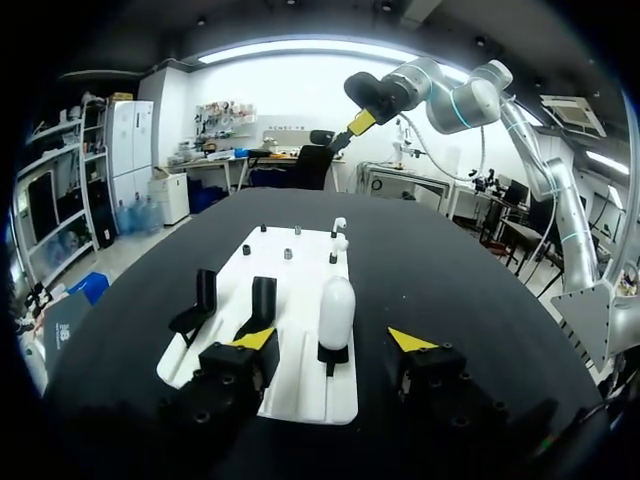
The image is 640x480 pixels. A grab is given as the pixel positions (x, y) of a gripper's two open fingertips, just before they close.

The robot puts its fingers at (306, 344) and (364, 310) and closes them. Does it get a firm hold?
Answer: Yes

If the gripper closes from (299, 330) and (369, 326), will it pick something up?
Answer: Yes

